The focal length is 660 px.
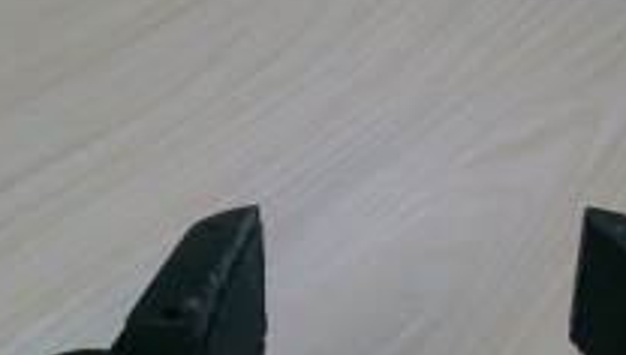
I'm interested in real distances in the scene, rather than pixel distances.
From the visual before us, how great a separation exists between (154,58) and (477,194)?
14.9 centimetres

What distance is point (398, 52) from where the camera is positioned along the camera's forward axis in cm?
29.8

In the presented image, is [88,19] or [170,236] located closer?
[170,236]

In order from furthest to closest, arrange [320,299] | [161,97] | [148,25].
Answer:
1. [148,25]
2. [161,97]
3. [320,299]

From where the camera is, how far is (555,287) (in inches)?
9.16

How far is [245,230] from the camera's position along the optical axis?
96 millimetres

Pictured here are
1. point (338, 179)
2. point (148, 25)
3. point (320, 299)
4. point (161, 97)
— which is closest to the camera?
point (320, 299)

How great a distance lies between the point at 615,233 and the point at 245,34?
23.5 cm

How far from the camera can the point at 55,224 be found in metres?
0.243

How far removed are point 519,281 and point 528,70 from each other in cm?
10.9

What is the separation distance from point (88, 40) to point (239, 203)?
0.353 ft

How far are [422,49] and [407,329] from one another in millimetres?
137

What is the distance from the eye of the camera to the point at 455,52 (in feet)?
0.984

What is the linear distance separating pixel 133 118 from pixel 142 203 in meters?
0.041

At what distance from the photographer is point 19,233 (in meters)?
0.241

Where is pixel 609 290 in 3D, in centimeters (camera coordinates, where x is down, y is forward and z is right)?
(1.6, 8.8, 4.2)

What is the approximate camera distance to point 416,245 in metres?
0.242

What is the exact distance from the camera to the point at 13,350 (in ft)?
0.711

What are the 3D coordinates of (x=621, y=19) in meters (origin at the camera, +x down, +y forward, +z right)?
(-0.078, 0.317, 0.153)

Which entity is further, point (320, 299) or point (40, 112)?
point (40, 112)

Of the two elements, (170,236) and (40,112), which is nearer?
(170,236)

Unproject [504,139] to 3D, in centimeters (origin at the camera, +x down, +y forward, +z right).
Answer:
(-1.6, 27.1, 8.1)

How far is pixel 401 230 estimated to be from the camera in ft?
0.805
